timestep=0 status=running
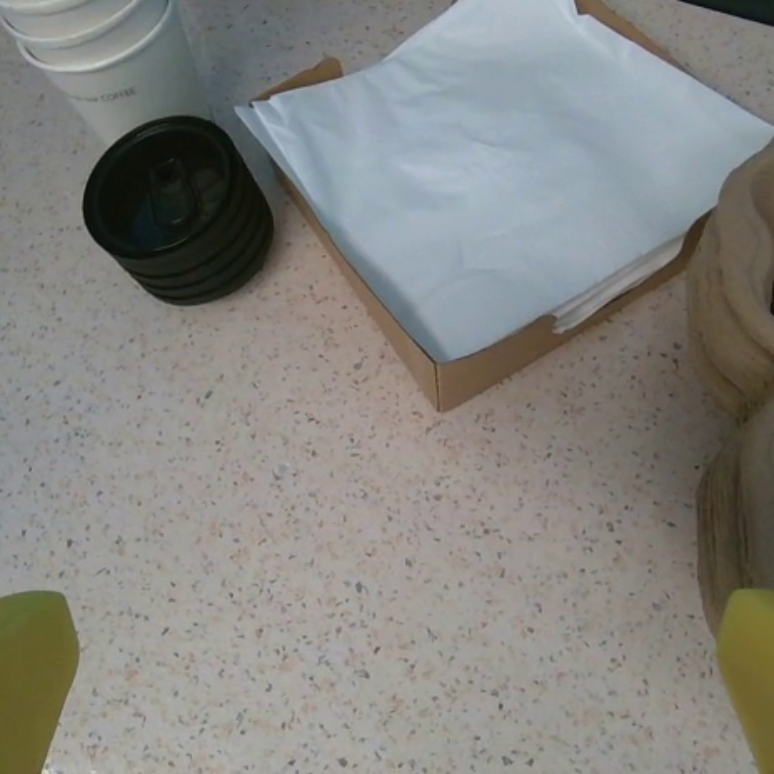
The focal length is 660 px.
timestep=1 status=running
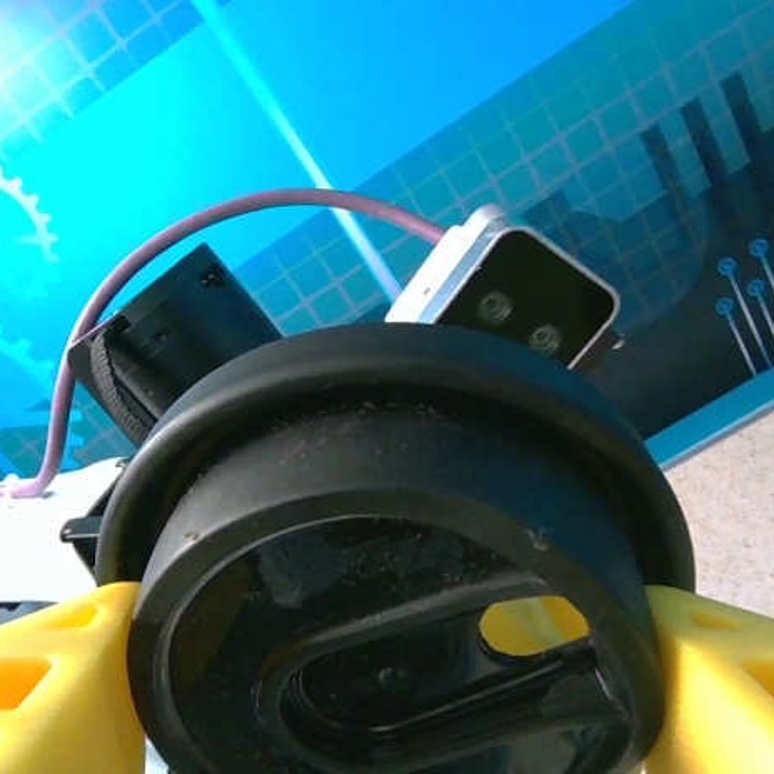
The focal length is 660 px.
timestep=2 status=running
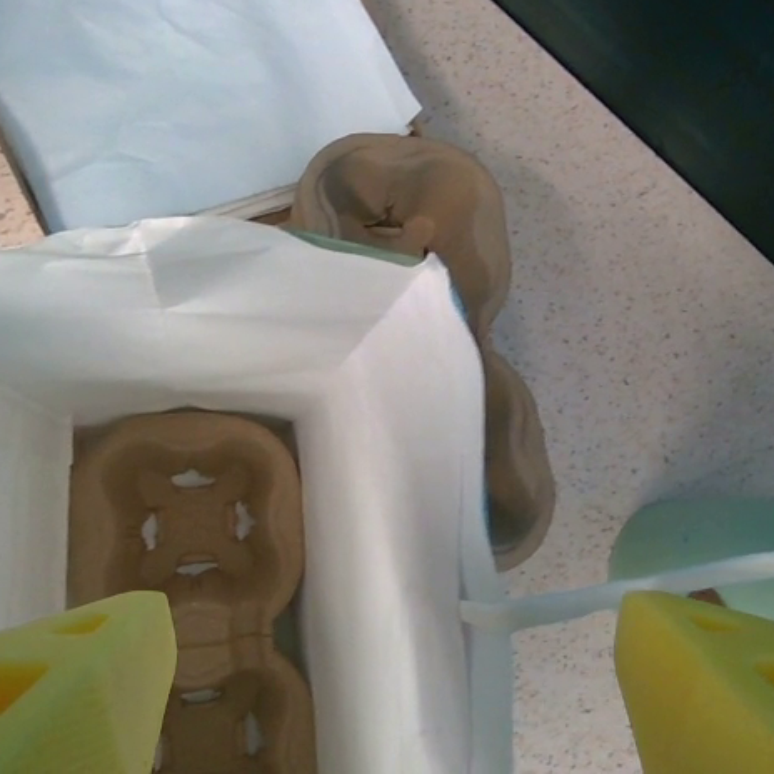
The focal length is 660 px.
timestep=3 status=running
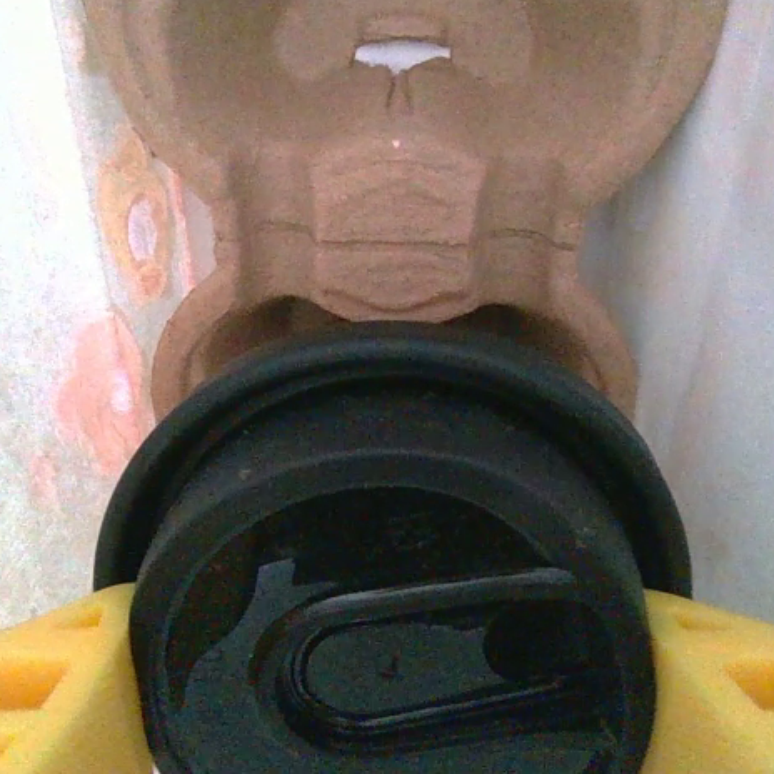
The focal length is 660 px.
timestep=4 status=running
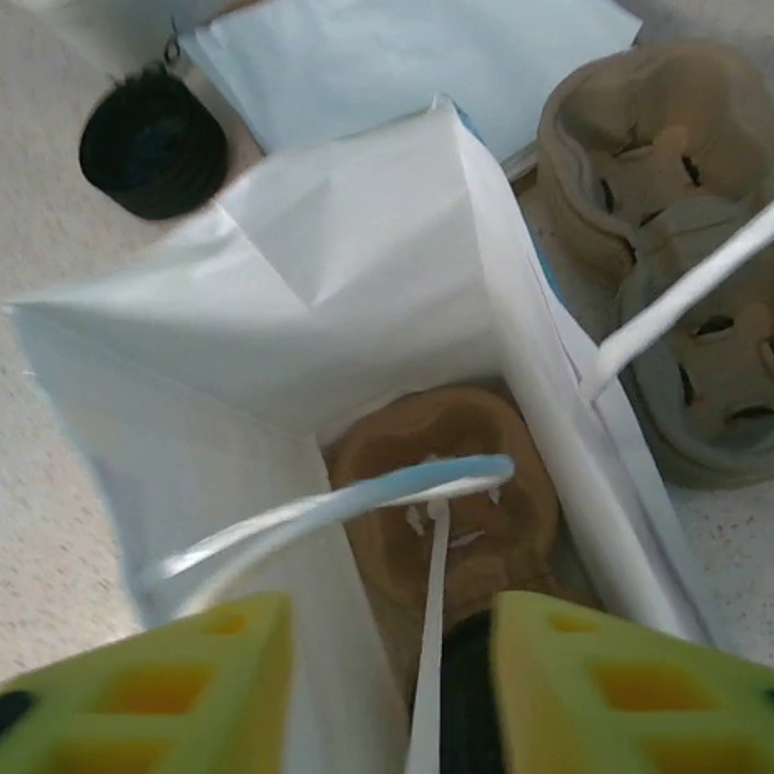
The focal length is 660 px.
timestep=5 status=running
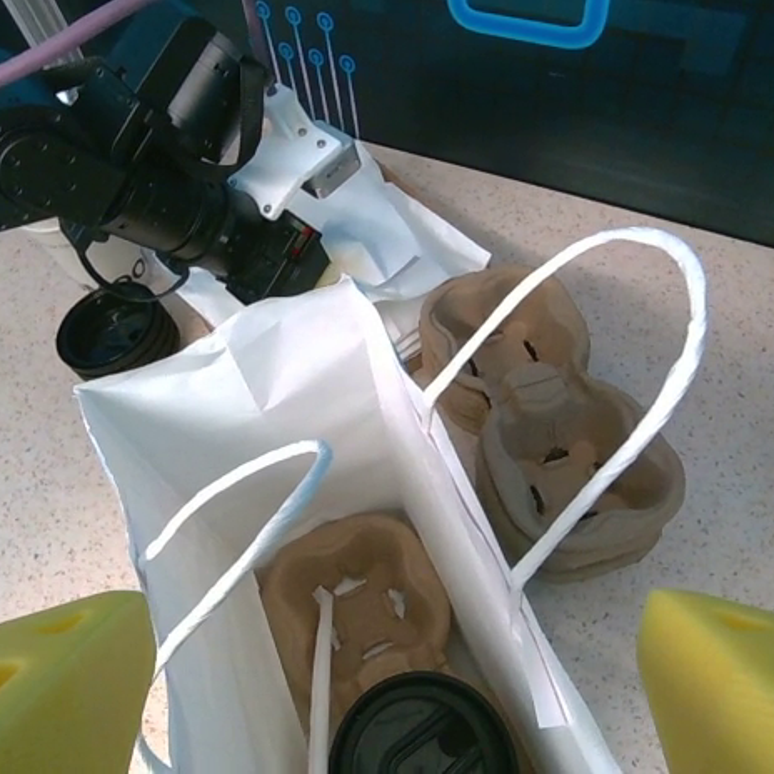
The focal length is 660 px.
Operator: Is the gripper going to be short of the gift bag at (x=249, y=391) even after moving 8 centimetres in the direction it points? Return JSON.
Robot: {"value": true}
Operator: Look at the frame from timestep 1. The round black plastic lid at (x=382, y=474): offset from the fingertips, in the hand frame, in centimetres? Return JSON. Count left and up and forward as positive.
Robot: {"left_cm": 0.2, "up_cm": 3.3, "forward_cm": -1.0}
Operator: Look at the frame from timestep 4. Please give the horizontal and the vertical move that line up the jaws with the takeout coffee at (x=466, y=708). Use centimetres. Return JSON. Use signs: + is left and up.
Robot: {"left_cm": -2.9, "up_cm": -15.0}
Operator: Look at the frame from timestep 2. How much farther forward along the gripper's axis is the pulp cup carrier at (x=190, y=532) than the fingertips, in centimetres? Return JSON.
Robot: {"value_cm": 20.2}
